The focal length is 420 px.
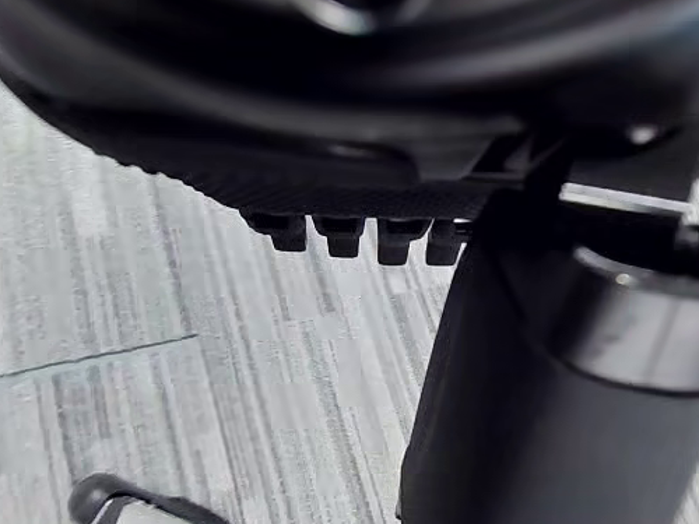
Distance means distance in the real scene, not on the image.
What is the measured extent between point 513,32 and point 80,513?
2.019 ft

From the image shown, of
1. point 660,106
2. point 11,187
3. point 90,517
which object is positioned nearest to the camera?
point 660,106

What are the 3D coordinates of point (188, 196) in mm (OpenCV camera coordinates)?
(-236, -95, 639)

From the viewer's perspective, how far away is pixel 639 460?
38 millimetres

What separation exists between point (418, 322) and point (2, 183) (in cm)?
61.3

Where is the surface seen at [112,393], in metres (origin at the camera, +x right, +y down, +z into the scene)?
(-0.293, 0.164, 0.527)

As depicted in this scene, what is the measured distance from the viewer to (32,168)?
1.938ft

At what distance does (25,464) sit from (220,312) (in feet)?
0.89

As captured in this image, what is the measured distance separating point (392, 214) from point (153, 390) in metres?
0.56

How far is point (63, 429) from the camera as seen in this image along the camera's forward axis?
1.649 ft

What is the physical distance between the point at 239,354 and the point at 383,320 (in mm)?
231

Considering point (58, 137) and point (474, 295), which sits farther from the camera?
point (58, 137)

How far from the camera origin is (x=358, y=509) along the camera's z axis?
56.6 cm

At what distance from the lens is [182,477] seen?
51.6 centimetres

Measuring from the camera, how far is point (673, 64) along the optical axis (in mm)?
41

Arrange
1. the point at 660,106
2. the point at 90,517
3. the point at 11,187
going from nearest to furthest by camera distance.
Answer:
the point at 660,106
the point at 90,517
the point at 11,187

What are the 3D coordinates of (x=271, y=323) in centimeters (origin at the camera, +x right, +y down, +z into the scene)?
(-11.3, 9.1, 61.4)

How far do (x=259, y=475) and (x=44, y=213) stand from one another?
1.456 feet

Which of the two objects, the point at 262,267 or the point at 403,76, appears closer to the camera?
the point at 403,76

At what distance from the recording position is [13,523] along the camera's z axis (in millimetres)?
460

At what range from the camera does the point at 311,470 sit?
1.850 feet

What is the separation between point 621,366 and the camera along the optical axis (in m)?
0.04

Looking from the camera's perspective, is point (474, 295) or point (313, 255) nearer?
point (474, 295)
